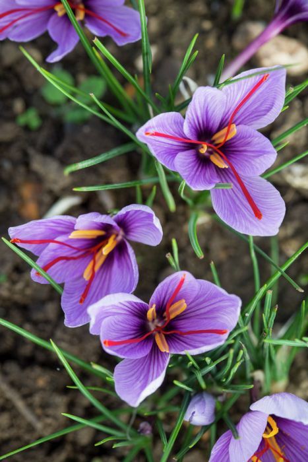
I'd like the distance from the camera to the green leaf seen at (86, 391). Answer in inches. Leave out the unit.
9.0

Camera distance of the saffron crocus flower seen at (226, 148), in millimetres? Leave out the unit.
243

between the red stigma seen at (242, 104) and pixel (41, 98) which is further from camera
pixel (41, 98)

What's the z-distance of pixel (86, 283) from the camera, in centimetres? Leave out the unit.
24.0

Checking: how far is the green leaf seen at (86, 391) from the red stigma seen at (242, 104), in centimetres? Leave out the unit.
10.5

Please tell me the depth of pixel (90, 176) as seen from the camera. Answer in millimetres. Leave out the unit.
293

